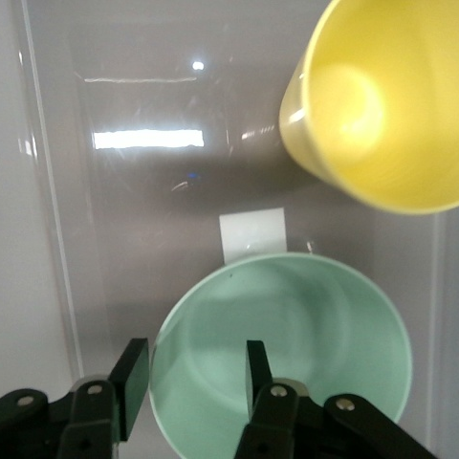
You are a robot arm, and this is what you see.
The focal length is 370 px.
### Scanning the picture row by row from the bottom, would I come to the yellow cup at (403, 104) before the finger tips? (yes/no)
No

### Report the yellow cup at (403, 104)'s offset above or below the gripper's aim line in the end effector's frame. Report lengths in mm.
122 up

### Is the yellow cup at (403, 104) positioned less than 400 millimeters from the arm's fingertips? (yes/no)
Yes

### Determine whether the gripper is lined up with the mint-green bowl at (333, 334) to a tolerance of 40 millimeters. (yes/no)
No

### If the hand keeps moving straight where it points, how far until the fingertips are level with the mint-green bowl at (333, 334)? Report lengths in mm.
51

